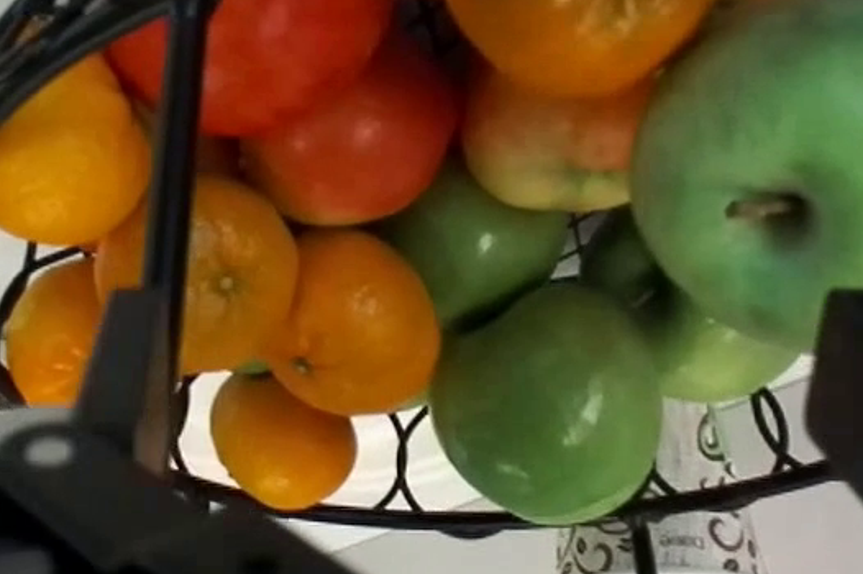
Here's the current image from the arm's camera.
Q: Now find how far the large green fruit at (545, 381) is from the orange at (355, 340). Answer in cm.
A: It's about 5.6 cm.
Q: What's the large green fruit at (545, 381)'s width (cm)?
A: My estimate is 6.5 cm.
Q: I need the width of the orange at (355, 340). Answer in cm.
A: The orange at (355, 340): about 4.4 cm.
Q: Camera-to-orange at (355, 340) range (cm)?
A: Estimated at 32.6 cm.
Q: Tell me the distance from the viewpoint to the large green fruit at (545, 381). Answer in cm.
A: 33.6 cm from the camera.
